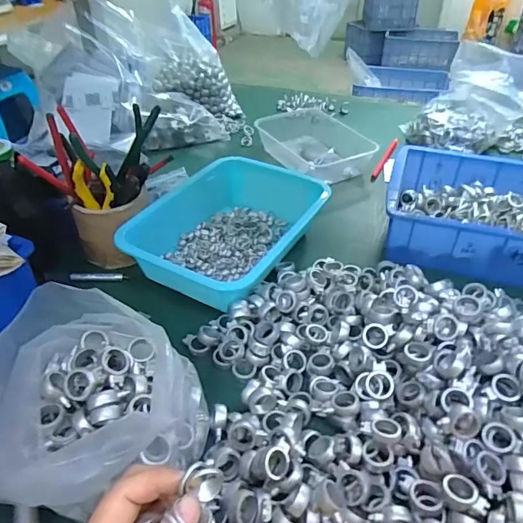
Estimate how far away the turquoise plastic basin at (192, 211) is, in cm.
63.2
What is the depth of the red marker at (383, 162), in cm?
85.8
